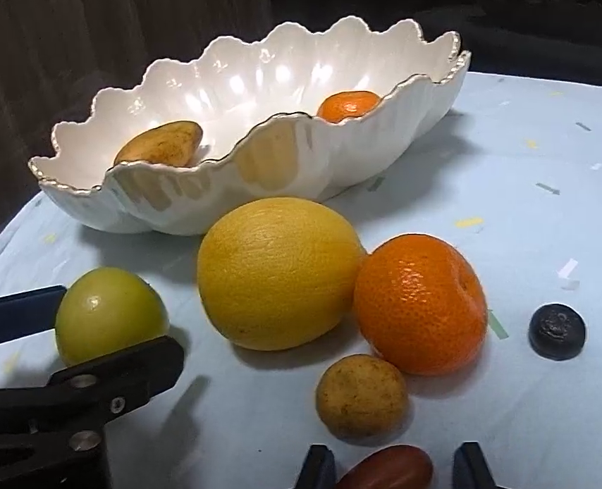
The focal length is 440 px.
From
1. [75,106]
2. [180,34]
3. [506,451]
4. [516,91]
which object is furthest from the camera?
[180,34]

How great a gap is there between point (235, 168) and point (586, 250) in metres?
0.155

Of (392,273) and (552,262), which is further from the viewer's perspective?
(552,262)

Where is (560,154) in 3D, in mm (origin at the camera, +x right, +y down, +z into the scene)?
(160, -66, 240)

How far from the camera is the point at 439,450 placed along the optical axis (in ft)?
0.368

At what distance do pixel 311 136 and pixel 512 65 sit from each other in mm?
421

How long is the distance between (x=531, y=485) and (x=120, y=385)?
12.1cm

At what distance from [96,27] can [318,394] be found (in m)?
0.617

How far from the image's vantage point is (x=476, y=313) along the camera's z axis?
12.0 cm

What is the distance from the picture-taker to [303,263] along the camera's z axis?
0.445 feet

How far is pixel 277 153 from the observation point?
0.546ft

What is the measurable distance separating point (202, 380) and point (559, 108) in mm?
329

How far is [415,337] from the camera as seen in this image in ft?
0.386

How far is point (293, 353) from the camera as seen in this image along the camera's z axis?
15.6 cm

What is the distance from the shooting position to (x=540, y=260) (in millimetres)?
167

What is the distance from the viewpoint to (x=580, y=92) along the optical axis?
322 millimetres

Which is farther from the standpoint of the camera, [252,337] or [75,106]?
[75,106]

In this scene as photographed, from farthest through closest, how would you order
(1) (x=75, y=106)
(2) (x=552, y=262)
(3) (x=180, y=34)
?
(3) (x=180, y=34) → (1) (x=75, y=106) → (2) (x=552, y=262)

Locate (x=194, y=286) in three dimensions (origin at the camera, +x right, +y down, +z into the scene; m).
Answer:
(-0.051, 0.018, 0.203)

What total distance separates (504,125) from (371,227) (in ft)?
0.510

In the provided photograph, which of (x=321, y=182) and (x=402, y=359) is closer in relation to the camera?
(x=402, y=359)

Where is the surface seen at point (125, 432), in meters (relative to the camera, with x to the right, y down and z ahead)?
(-0.069, 0.065, 0.143)

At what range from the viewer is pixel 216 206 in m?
0.187
